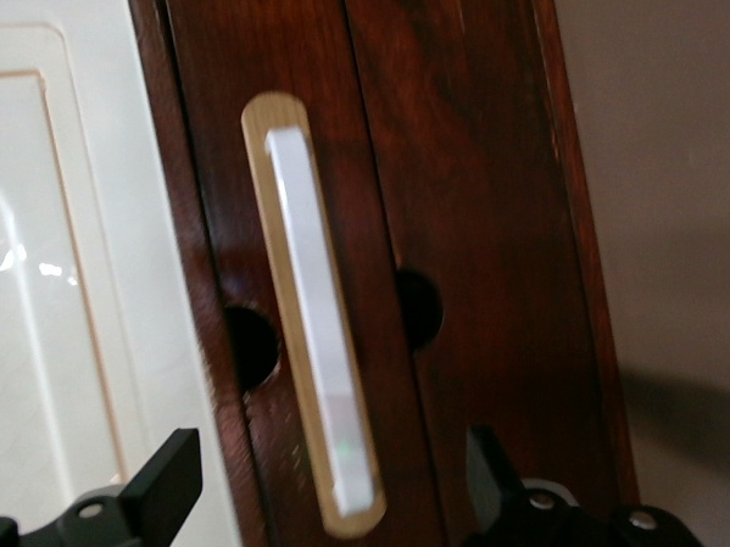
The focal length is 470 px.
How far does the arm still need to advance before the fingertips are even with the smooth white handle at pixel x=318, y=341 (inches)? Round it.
1 inch
